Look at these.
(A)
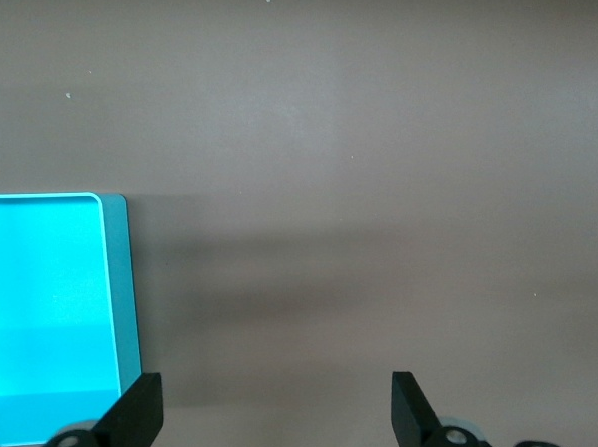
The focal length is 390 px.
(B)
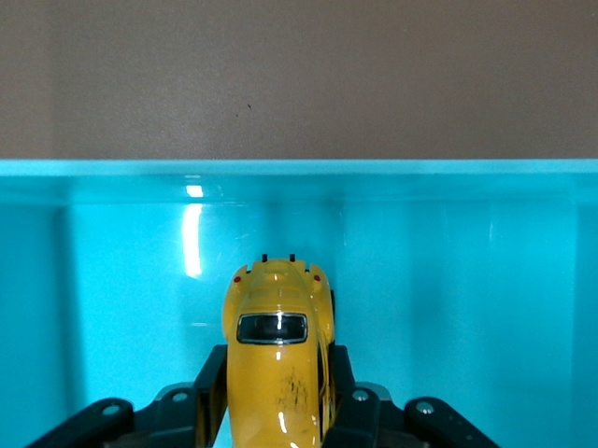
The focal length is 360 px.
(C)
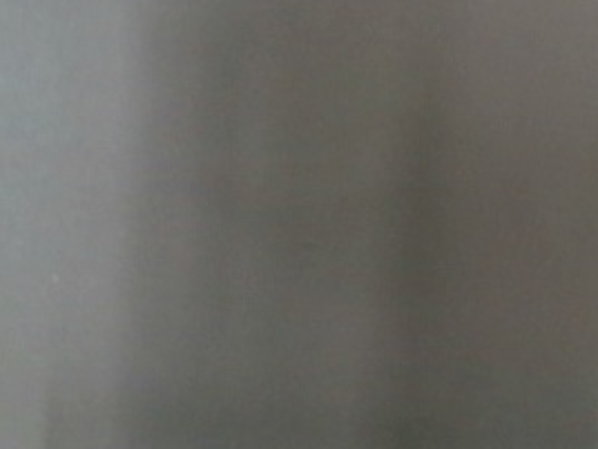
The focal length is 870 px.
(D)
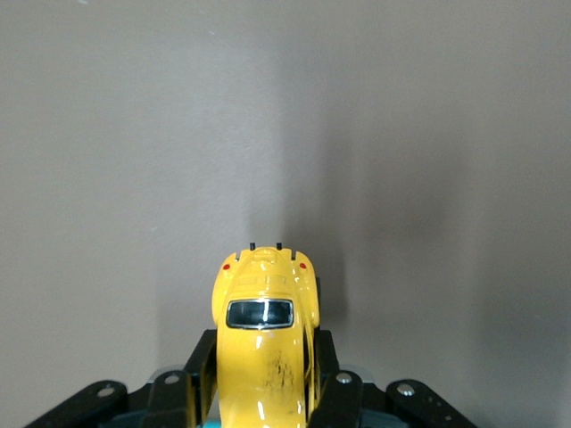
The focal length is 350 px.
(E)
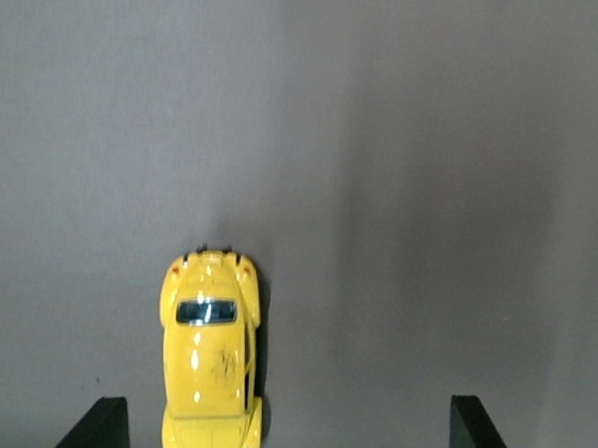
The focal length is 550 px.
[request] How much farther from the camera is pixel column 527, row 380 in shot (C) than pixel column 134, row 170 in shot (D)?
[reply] 21.3 centimetres
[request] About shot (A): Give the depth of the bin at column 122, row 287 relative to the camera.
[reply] approx. 51.8 centimetres
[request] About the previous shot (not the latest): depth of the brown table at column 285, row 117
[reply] approx. 25.4 centimetres
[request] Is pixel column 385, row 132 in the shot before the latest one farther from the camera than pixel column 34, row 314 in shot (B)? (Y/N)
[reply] Y
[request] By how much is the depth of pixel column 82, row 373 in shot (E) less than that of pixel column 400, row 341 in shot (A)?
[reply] 33.6 centimetres
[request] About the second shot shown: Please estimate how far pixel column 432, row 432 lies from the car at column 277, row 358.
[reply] approx. 5.5 centimetres
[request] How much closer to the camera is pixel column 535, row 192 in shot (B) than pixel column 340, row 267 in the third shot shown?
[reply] 24.5 centimetres
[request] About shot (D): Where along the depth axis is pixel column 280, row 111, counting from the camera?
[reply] approx. 25.3 centimetres
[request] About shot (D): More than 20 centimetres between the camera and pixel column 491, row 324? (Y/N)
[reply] Y
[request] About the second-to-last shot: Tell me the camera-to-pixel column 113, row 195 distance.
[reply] approx. 26.3 centimetres
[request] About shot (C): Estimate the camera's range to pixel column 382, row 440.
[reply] approx. 46.3 centimetres
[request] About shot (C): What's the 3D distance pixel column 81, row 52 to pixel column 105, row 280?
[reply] approx. 10.7 centimetres
